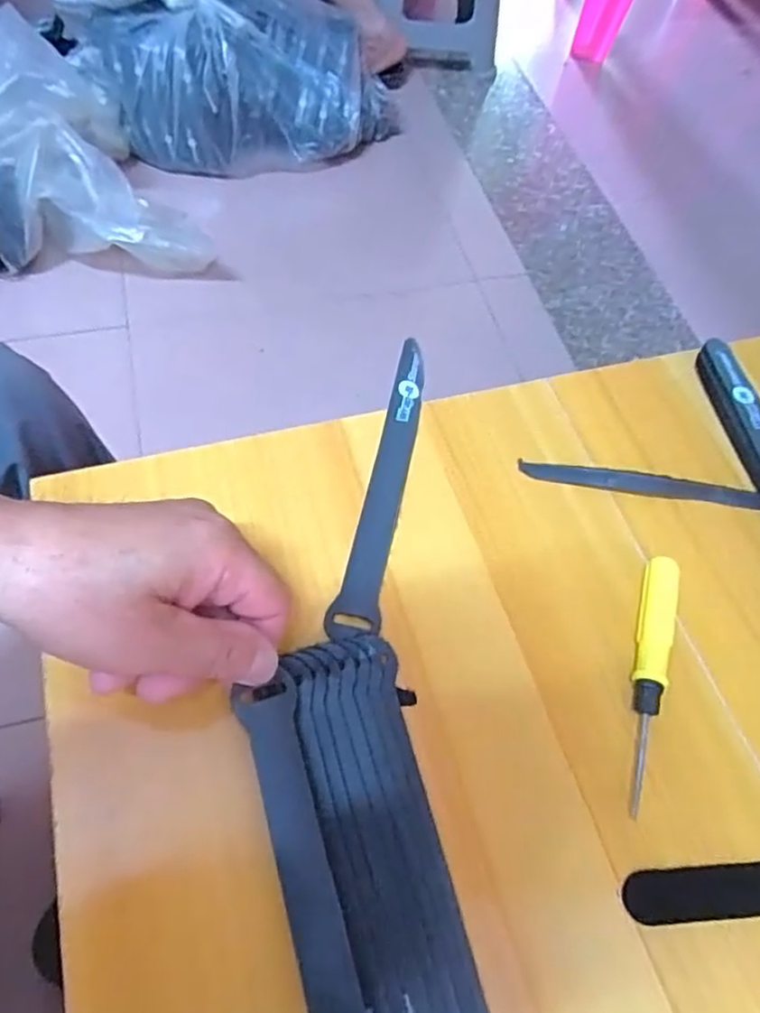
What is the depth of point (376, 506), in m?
0.35
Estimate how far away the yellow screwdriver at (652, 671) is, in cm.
30.9
